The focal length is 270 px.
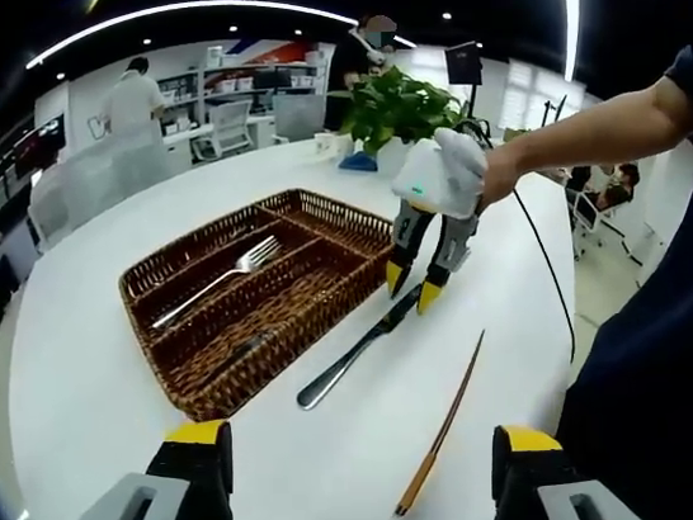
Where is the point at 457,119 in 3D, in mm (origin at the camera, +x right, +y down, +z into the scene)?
(281, -382, 597)

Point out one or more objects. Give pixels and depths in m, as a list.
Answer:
- potted plant [395,105]: 0.571 m
- fork [216,280]: 0.317 m

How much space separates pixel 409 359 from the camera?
0.254 metres

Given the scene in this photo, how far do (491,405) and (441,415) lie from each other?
0.058 m

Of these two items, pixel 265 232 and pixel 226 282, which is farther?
pixel 265 232

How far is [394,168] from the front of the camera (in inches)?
28.62

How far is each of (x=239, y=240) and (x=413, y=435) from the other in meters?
0.309

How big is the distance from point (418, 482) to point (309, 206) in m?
0.449

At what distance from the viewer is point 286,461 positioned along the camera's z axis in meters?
0.165

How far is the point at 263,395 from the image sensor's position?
0.213 meters

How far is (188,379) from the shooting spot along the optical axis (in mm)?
211

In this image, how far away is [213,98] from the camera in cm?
322.9

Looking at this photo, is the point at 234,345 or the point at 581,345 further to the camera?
the point at 581,345

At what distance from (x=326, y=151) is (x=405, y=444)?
3.010 feet

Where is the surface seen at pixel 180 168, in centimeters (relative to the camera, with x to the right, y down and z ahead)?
(-165.8, -97.4, 221.1)

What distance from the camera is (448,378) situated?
235 mm

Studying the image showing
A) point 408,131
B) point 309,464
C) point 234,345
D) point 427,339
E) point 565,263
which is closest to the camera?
point 309,464

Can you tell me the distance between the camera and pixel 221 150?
2.238 m
